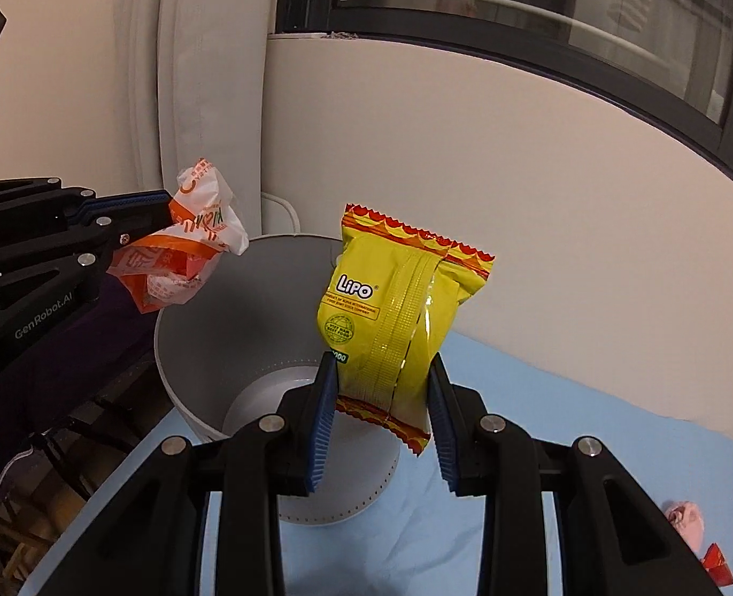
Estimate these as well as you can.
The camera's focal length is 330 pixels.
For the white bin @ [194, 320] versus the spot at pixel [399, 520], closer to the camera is the white bin @ [194, 320].
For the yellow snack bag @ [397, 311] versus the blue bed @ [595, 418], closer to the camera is the yellow snack bag.
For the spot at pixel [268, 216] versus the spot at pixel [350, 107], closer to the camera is the spot at pixel [350, 107].
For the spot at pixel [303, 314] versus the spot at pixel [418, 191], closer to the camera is the spot at pixel [303, 314].
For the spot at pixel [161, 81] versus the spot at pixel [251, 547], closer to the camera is the spot at pixel [251, 547].
